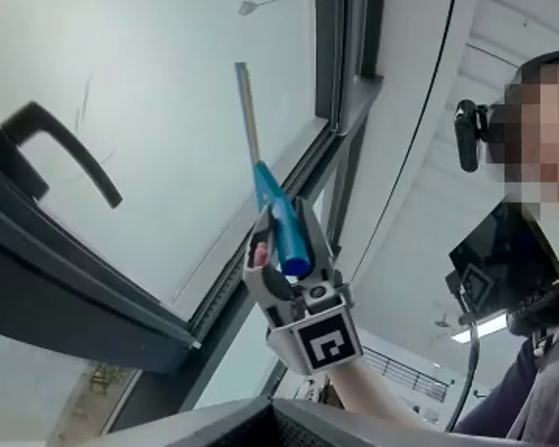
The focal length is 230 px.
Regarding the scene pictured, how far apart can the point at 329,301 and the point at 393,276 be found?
292.0 cm

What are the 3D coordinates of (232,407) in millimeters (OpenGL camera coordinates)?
(-20, -76, -77)

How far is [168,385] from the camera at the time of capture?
358mm

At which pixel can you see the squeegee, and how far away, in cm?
[282,225], 26.7 cm

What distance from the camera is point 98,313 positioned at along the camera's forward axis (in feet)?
0.666

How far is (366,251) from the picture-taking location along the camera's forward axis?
238.4cm

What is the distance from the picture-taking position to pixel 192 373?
37.7 cm

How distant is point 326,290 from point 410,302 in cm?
335.8

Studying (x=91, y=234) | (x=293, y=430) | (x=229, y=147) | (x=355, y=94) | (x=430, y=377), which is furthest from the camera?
(x=430, y=377)

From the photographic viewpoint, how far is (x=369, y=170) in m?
1.697

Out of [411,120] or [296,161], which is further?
[411,120]

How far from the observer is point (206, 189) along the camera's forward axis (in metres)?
0.449

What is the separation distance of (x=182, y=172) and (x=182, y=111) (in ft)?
0.311

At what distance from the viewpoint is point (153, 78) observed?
0.273 metres

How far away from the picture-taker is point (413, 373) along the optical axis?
137.39 inches

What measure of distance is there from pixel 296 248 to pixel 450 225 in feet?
7.331

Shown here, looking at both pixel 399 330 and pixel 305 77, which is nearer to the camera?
pixel 305 77

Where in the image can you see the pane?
(83,28)

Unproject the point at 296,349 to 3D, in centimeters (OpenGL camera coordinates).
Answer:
(1.7, -11.3, -19.1)
